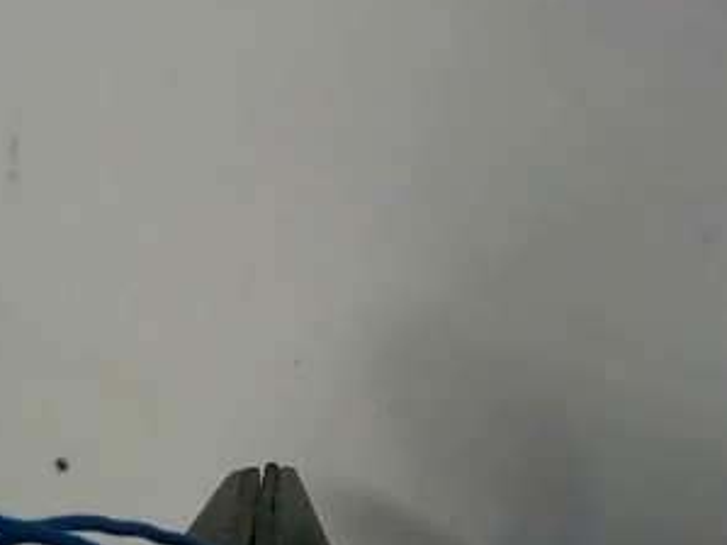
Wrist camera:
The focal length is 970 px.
the surface at (173, 173) distance from lens (centimetres)	21
the surface at (592, 237) camera depth (centimetres)	16
the surface at (198, 322) depth (centimetres)	21
